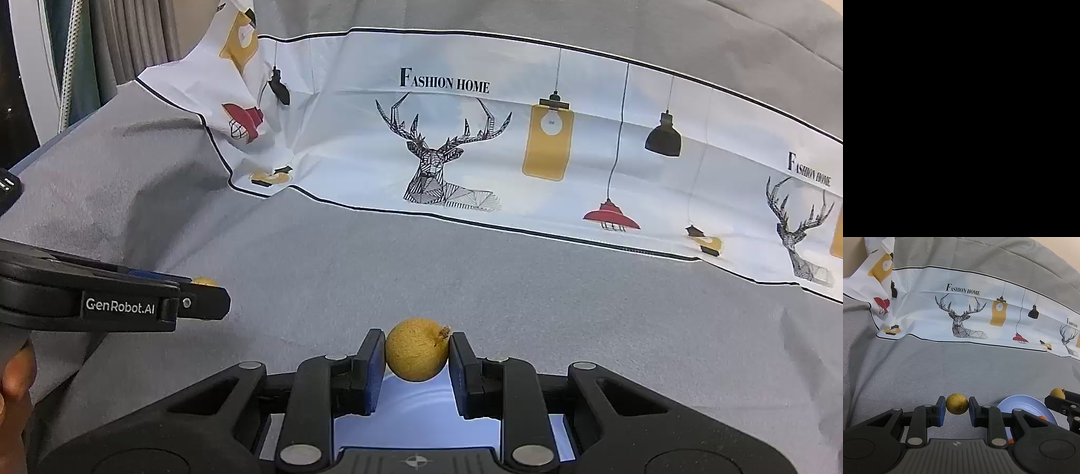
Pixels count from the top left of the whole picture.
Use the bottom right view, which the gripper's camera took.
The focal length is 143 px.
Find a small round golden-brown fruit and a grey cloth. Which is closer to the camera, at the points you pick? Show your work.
Small round golden-brown fruit: pixel (957, 404), depth: about 14.2 cm
Grey cloth: pixel (885, 371), depth: about 30.3 cm
Comparison: 14.2 < 30.3
Closer: small round golden-brown fruit
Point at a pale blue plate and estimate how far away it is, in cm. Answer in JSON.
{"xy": [1025, 404], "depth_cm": 31.9}
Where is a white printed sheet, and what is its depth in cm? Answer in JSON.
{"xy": [971, 317], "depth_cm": 51.1}
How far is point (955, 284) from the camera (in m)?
0.44
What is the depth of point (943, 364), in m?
0.37
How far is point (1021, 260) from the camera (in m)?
0.41
